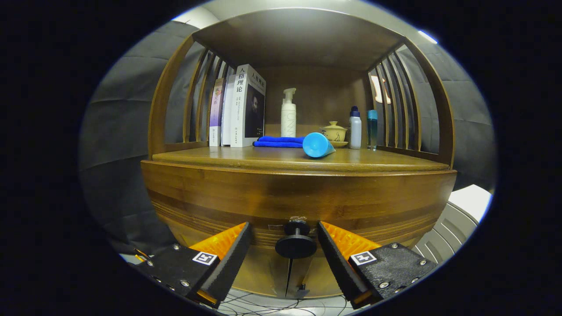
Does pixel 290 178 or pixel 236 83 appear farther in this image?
pixel 236 83

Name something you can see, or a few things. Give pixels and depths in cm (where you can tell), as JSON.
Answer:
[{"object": "white pump bottle", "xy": [288, 114], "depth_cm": 38.0}, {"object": "blue cup", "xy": [316, 145], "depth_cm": 16.9}, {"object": "round black knob", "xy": [296, 242], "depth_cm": 10.9}, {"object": "small lidded teacup", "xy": [333, 131], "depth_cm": 36.3}, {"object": "folded blue cloth", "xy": [279, 140], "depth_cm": 35.3}, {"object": "countertop", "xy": [281, 158]}]

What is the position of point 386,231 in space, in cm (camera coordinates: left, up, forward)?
(-14.0, -10.7, 13.9)

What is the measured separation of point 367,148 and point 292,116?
0.864ft

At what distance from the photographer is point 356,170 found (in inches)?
5.40

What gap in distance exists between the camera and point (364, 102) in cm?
43.1

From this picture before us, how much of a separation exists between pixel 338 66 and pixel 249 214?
0.605 meters

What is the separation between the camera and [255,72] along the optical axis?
13.39 inches

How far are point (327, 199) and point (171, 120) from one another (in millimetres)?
940

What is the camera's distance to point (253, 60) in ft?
1.264

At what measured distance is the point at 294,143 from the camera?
1.126 feet

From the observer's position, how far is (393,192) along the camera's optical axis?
12.9 cm

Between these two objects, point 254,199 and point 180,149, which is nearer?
point 254,199

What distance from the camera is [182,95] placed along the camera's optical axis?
0.655 m

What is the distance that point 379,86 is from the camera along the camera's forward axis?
349 mm

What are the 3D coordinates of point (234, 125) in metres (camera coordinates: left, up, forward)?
(0.123, 0.108, 0.326)

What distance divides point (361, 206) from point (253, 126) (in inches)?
13.73

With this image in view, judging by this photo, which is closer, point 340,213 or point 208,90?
point 340,213
